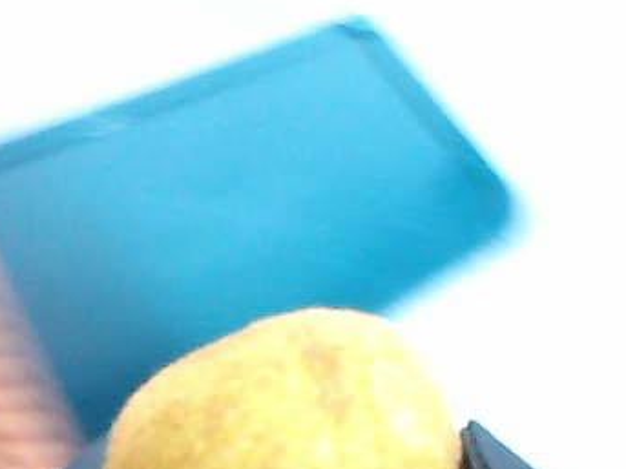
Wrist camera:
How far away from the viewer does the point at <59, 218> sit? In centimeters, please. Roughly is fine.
Around 36 cm
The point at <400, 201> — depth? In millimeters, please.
Around 405 mm
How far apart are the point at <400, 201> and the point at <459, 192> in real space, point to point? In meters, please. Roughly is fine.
Around 0.03 m
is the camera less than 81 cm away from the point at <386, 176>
Yes
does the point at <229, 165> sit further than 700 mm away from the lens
No
